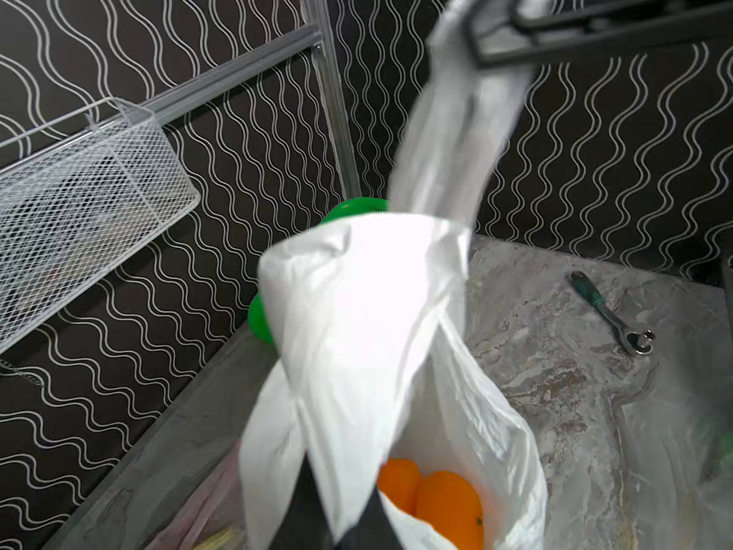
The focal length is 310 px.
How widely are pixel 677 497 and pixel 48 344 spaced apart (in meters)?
0.78

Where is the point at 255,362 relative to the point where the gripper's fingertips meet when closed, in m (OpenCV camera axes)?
(-0.202, 0.106, 0.469)

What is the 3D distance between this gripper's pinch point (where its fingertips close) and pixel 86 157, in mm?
340

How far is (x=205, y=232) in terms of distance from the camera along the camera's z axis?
0.54m

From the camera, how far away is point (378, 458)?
7.8 cm

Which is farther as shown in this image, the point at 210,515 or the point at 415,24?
the point at 415,24

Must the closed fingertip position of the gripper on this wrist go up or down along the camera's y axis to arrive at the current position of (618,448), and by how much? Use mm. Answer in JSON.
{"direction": "down", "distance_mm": 152}

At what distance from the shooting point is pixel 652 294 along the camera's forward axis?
1.794 ft

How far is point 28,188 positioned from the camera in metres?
0.23

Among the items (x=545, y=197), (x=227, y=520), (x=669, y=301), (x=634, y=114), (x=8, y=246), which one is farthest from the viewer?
(x=545, y=197)

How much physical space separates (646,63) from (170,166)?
2.086ft

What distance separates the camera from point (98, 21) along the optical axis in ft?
1.13

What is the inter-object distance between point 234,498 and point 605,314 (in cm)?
61.7

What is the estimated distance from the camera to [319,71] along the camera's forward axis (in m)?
0.67

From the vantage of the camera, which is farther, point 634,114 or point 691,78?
point 634,114

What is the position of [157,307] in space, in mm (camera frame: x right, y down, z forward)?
(-358, 51, 498)

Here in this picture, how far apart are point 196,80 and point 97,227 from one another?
264 millimetres

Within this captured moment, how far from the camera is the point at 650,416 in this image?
43.2 cm

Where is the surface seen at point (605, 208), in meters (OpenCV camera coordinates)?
(0.431, -0.114, 0.594)

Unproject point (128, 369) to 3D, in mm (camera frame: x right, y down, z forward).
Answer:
(-394, 145, 482)

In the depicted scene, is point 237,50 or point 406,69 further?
point 406,69

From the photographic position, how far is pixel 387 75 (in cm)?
62.9

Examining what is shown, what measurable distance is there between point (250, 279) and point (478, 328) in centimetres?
46.7

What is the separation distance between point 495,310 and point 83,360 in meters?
0.66

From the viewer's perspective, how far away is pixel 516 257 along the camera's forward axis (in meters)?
0.65

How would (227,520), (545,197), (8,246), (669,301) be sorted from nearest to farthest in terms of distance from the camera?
(8,246), (227,520), (669,301), (545,197)

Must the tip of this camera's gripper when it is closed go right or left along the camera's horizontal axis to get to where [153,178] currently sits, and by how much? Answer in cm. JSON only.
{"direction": "left", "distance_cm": 23.1}
